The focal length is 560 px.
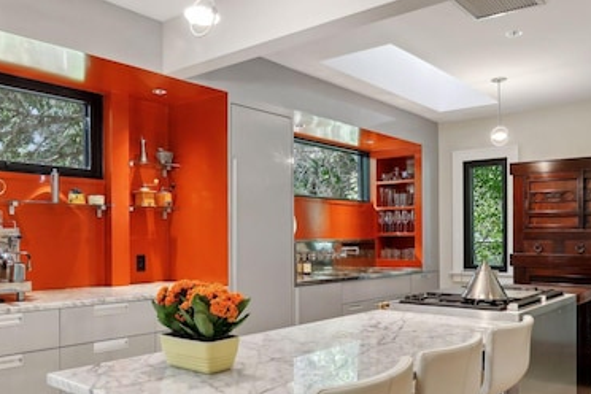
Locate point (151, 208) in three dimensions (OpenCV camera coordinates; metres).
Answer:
(-1.05, 0.09, 4.11)

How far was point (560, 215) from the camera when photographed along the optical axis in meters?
4.89

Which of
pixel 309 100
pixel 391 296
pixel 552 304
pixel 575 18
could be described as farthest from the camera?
pixel 391 296

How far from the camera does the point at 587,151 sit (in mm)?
5298

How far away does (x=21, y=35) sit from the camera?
9.40ft

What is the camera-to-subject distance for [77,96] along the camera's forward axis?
3800mm

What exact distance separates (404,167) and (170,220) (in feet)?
10.2

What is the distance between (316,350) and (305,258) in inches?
131

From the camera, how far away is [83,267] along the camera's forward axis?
3.71 m

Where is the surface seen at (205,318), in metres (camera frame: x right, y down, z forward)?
(-0.25, 0.35, 1.58)

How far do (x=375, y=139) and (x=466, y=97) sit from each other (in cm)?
96

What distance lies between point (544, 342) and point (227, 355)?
184 cm

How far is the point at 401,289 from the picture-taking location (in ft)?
18.0

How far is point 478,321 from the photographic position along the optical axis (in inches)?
97.2

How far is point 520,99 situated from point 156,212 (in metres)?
3.40

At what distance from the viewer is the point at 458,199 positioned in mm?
6105

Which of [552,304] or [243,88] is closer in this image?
[552,304]

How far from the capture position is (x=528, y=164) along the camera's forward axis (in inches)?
200

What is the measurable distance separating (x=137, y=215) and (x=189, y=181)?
1.47 feet

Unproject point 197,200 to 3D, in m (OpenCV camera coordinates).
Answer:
(-0.69, 0.03, 3.98)

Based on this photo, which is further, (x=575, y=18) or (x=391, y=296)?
(x=391, y=296)

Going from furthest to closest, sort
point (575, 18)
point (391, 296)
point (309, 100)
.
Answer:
1. point (391, 296)
2. point (309, 100)
3. point (575, 18)

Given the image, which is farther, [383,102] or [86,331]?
[383,102]
